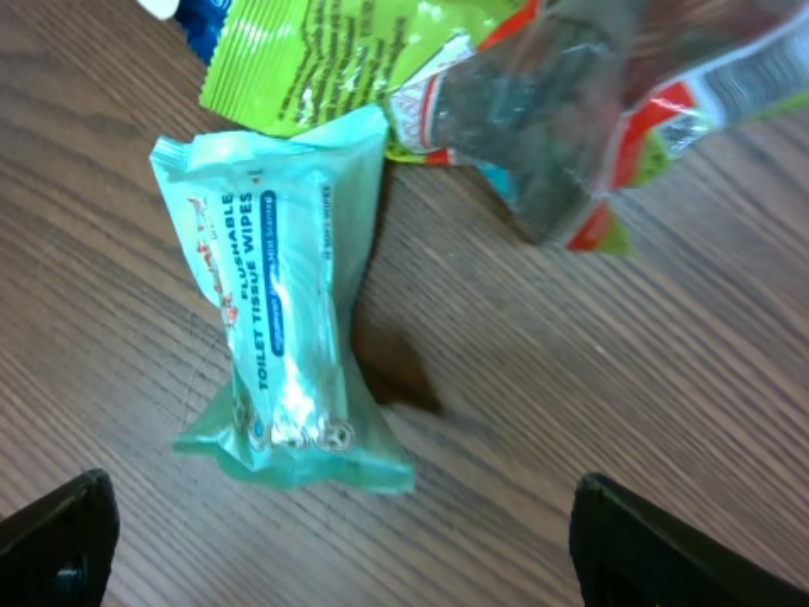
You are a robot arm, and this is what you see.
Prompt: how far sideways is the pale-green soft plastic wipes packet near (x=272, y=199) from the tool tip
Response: 20 mm to the left.

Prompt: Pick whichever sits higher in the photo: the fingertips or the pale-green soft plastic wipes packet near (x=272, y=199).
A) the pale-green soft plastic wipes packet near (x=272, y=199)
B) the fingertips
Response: A) the pale-green soft plastic wipes packet near (x=272, y=199)

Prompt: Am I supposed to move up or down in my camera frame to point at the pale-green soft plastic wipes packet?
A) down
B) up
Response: B) up

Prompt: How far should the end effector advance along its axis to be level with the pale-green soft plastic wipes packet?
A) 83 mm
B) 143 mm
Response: A) 83 mm

